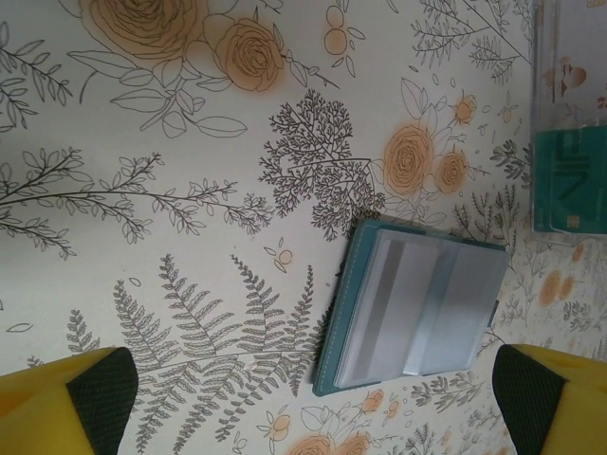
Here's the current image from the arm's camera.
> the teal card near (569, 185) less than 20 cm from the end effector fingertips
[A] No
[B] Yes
[A] No
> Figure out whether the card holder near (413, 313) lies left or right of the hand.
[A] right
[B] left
[A] right
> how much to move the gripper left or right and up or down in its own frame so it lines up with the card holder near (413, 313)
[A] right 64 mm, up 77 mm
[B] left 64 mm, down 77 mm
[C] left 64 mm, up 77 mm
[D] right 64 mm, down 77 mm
[D] right 64 mm, down 77 mm
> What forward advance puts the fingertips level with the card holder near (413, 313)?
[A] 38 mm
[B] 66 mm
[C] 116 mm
[C] 116 mm
